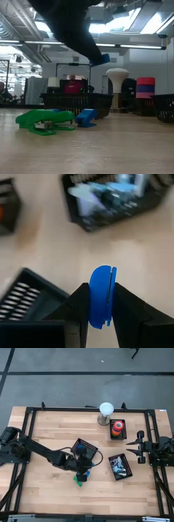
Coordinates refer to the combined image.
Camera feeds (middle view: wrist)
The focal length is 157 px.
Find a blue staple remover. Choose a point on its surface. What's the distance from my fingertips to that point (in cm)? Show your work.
Where the fingertips would meet: at (98, 290), depth ≈ 11.0 cm
Blue staple remover: at (101, 296), depth ≈ 9.4 cm
Forward = object depth − fingertip depth = 9.4 − 11.0 = -1.6 cm
Right of the fingertips ≈ 0.0 cm
Down from the fingertips ≈ 0.1 cm
Distance = √(forward² + right² + down²) = √((-1.6)² + 0.0² + 0.1²) = 1.6 cm
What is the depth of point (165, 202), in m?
0.25
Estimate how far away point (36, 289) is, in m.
0.23
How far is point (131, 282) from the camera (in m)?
0.22
